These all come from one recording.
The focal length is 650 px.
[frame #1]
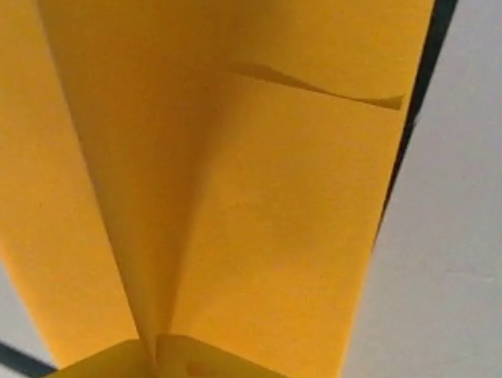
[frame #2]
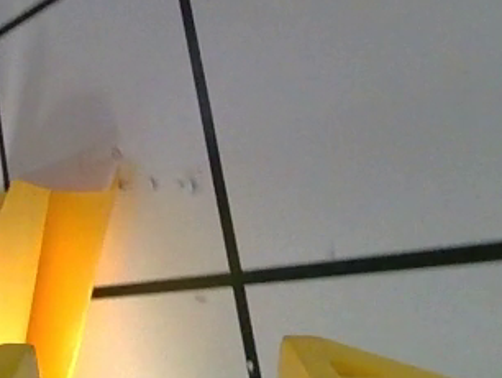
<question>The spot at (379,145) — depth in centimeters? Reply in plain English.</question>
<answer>It's about 14.8 cm away.</answer>
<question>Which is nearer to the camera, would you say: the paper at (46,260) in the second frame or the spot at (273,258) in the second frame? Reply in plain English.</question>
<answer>The spot at (273,258) in the second frame is in front.</answer>
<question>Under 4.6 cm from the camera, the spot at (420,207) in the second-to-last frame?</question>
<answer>No.</answer>
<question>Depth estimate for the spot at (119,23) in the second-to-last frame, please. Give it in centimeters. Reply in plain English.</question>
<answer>The spot at (119,23) in the second-to-last frame sits about 10.3 cm away.</answer>
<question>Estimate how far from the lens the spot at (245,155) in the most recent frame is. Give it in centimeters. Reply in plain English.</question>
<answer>Around 16.9 cm.</answer>
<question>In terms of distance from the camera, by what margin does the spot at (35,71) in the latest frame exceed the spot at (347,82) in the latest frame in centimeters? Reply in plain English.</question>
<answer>6.8 cm farther.</answer>
